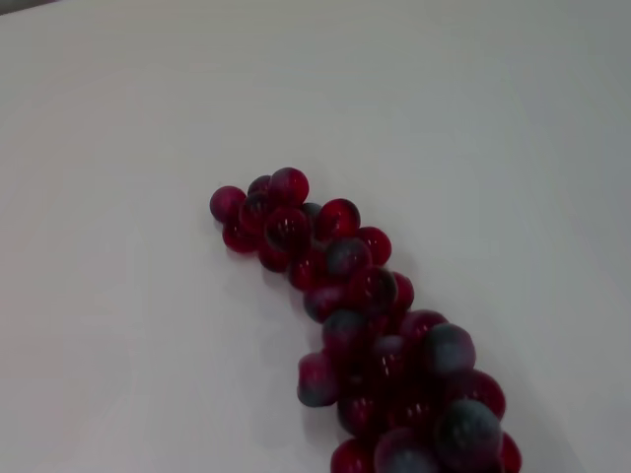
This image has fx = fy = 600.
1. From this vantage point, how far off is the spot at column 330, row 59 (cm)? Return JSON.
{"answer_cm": 33.7}
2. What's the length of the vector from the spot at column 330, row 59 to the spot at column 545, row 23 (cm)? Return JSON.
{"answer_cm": 12.1}
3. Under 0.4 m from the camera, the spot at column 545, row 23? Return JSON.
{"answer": true}
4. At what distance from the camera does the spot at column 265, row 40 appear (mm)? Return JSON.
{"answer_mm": 353}
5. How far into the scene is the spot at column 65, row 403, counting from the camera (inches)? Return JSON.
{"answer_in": 9.1}
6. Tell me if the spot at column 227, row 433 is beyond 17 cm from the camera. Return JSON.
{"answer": true}
